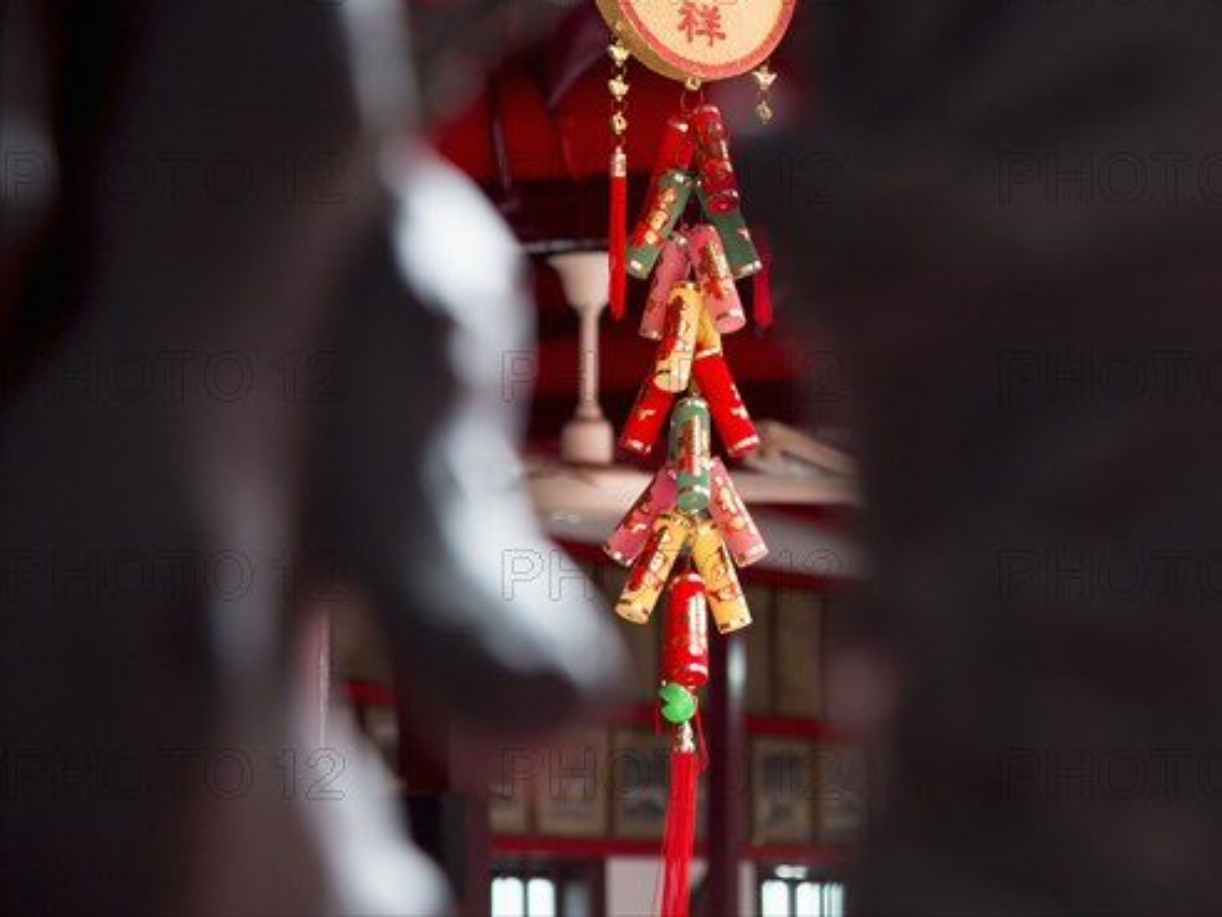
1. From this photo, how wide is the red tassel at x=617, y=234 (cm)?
1.1 cm.
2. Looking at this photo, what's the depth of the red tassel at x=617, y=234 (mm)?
2638 mm.
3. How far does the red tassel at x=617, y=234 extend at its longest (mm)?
118 mm.
